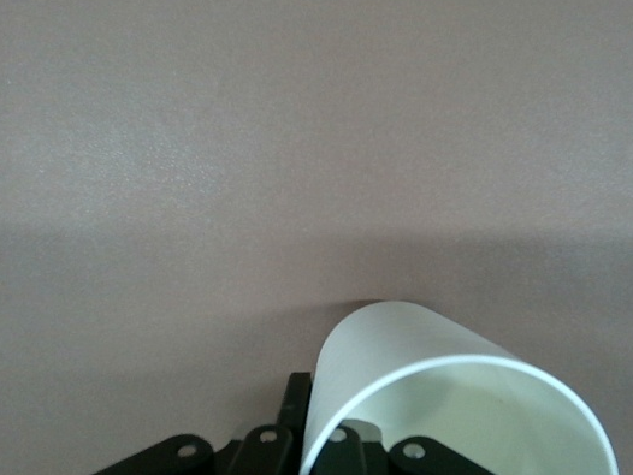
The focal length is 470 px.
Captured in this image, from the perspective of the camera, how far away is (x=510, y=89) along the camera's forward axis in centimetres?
17.9

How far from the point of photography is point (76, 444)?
0.192 metres

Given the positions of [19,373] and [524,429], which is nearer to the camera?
[524,429]

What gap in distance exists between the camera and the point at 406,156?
182 mm

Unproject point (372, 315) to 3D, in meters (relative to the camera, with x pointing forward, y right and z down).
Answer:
(0.172, 0.021, 0.029)

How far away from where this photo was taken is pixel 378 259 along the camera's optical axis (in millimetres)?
184

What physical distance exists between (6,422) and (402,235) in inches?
6.91

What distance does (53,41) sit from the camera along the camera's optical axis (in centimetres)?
18.5

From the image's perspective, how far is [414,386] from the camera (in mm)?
189

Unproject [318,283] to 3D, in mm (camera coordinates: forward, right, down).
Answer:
(185, 1, 18)

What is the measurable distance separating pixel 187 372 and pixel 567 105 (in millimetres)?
185

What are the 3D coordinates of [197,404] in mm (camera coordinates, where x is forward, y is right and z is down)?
(189, -47, 67)

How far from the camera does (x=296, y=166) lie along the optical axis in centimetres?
18.3

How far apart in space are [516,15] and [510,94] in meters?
0.031

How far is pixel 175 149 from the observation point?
18.5cm

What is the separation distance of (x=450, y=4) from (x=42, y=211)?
179 millimetres

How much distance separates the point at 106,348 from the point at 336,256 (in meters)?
0.099

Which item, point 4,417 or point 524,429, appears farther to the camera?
point 4,417

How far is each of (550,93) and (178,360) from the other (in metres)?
0.182

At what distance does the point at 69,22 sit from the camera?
18.4 centimetres
